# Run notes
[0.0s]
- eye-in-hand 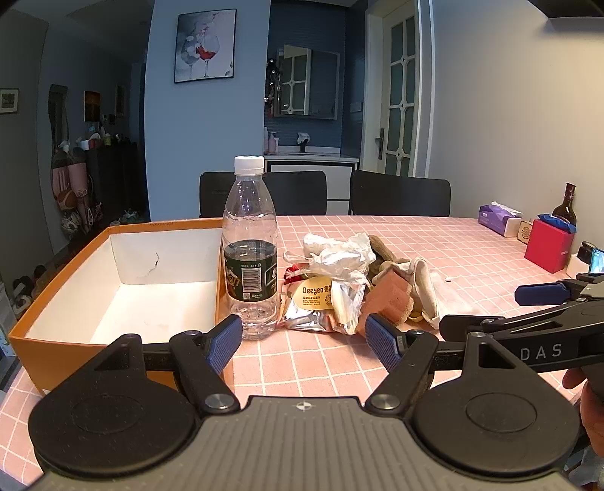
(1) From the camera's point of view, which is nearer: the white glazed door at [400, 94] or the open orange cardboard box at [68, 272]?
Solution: the open orange cardboard box
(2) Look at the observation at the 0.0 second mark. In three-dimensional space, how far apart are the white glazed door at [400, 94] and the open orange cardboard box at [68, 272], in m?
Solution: ~2.11 m
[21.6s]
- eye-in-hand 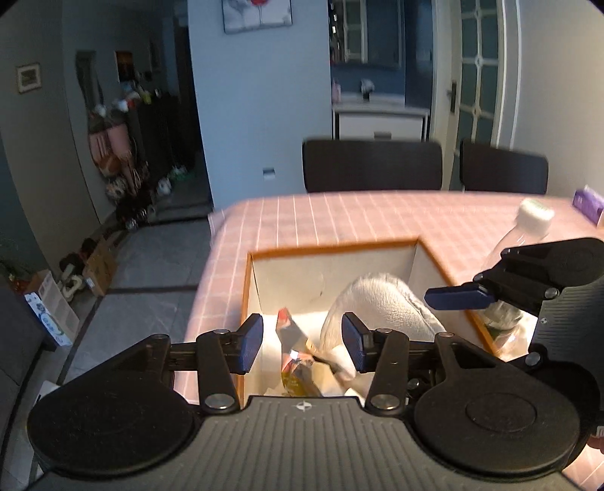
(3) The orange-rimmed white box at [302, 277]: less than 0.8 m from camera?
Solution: yes
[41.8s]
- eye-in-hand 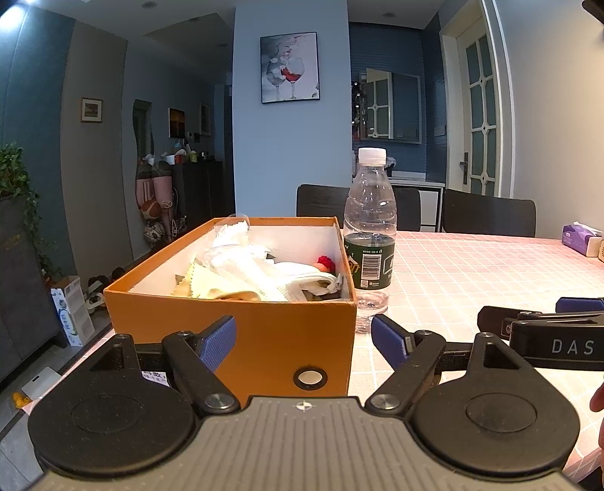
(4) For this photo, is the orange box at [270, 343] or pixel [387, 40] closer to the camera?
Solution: the orange box at [270, 343]
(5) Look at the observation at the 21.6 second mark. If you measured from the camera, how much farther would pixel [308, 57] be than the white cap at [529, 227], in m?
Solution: ~1.34 m
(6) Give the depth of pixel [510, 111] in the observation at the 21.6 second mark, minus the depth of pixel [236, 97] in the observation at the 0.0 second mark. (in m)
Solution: -0.75 m
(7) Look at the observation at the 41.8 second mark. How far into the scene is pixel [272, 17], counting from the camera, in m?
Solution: ~1.63 m
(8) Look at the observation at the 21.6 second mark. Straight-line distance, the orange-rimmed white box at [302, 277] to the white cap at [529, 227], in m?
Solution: ~0.26 m
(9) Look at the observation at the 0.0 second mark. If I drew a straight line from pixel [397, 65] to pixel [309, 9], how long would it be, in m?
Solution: ~1.24 m
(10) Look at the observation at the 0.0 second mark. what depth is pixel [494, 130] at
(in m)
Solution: ~0.91 m
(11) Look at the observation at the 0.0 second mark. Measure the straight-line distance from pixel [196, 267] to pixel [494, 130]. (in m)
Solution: ~1.19 m
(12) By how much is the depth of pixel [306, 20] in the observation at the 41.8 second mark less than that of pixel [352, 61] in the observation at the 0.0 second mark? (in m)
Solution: 0.51 m
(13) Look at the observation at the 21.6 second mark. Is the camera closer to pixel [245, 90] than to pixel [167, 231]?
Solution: yes
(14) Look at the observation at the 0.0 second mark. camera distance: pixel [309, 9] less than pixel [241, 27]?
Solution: no
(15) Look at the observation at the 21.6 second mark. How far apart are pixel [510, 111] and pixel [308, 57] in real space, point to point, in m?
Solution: ~1.26 m
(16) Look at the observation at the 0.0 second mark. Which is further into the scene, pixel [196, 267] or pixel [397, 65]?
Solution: pixel [397, 65]
